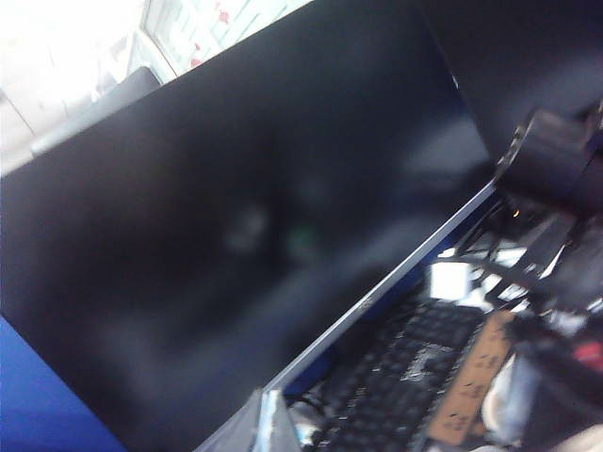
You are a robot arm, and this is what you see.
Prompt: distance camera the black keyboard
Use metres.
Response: About 0.53 meters from the camera.

